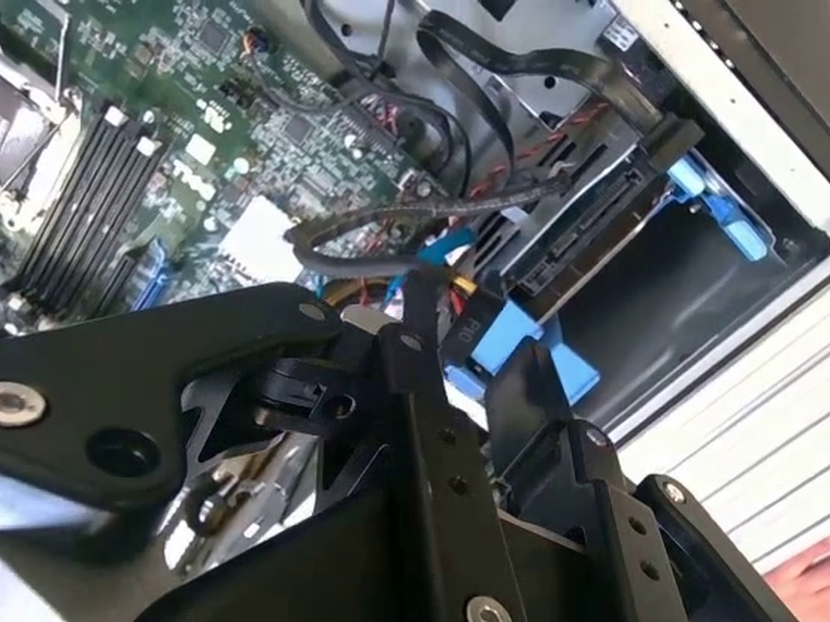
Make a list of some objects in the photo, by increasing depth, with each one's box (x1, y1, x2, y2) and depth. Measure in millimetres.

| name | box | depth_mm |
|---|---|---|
| black ribbon cable | [416, 10, 663, 143] | 145 |
| black ribbon cable | [285, 173, 572, 280] | 191 |
| black ribbon cable | [416, 21, 515, 182] | 210 |

